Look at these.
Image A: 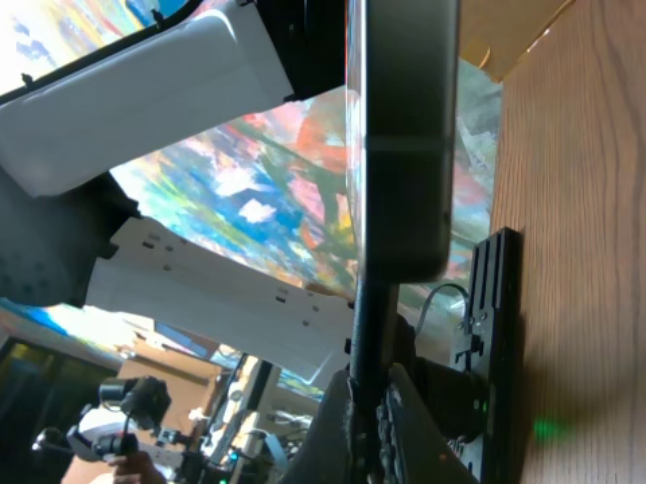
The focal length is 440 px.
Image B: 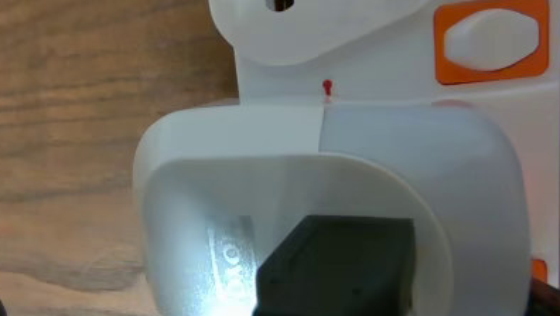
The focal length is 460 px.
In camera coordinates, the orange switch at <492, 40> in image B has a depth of 9.3 cm.
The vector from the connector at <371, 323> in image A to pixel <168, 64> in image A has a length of 20.3 cm.
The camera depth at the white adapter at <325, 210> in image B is 7.3 cm.
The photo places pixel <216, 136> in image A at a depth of 113.1 cm.
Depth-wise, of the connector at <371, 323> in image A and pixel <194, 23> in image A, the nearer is the connector at <371, 323> in image A.
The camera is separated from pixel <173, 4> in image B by 13.7 cm.
